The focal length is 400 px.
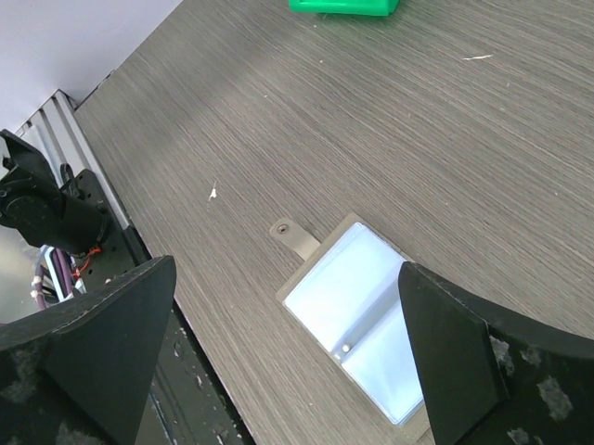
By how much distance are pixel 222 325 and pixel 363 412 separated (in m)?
0.150

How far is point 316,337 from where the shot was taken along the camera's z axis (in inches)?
13.18

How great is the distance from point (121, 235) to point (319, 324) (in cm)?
26.8

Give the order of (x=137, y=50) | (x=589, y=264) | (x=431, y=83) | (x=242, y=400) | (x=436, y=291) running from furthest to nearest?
(x=137, y=50) → (x=431, y=83) → (x=242, y=400) → (x=589, y=264) → (x=436, y=291)

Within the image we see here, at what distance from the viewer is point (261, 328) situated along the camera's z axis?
1.189 feet

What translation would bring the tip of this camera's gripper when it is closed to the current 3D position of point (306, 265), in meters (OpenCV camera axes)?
(0.014, 0.021, 0.212)

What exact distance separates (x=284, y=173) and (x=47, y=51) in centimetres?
47.0

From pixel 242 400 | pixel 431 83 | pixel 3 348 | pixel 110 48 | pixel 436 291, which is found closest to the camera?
pixel 3 348

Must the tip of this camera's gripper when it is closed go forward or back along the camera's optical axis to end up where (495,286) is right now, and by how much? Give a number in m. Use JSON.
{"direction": "forward", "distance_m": 0.149}

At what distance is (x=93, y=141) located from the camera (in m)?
0.567

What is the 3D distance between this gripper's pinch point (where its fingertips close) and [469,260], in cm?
21.4

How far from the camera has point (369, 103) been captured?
399 millimetres

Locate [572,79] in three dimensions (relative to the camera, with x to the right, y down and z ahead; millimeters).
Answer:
(225, -117, 328)

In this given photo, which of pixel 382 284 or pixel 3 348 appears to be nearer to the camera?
pixel 3 348

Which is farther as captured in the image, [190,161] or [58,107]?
[58,107]

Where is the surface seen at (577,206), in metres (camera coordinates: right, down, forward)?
(0.206, -0.012, 0.295)

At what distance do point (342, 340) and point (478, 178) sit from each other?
0.173 metres

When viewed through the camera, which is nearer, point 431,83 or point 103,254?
point 431,83

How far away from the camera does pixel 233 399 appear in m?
0.350

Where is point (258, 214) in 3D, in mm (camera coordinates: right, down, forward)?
(-39, -8, 407)

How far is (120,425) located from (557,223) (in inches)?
12.25

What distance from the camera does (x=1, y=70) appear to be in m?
0.590

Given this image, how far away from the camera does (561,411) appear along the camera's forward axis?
0.061 meters

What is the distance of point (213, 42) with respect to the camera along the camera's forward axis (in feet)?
1.747

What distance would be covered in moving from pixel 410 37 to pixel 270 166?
0.193 meters

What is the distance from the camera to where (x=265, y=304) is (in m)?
0.369

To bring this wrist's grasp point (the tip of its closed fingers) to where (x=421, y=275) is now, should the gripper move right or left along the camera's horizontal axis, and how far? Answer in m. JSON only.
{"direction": "right", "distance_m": 0.044}
